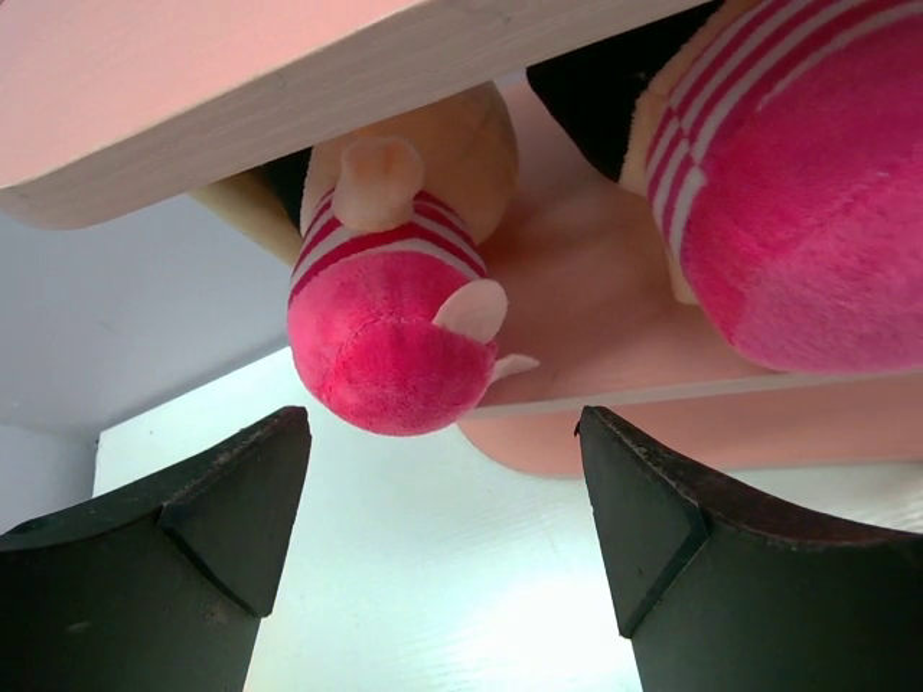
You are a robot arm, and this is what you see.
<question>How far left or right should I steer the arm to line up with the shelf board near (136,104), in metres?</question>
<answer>Left: 0.051 metres.</answer>
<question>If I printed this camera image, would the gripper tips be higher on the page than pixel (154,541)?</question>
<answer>Yes.</answer>
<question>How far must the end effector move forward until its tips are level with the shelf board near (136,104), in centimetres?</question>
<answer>1.4 centimetres.</answer>
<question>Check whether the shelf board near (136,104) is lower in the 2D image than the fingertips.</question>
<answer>No.</answer>
